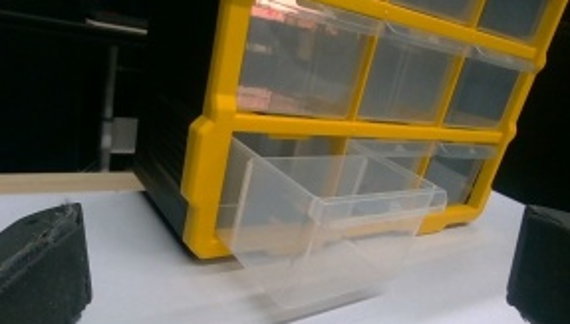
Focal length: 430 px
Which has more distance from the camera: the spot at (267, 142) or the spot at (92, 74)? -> The spot at (92, 74)
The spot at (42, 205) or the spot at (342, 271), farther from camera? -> The spot at (42, 205)
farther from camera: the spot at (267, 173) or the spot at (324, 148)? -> The spot at (324, 148)
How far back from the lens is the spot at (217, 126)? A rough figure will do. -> 29 cm
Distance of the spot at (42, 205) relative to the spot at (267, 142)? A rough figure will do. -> 21 cm
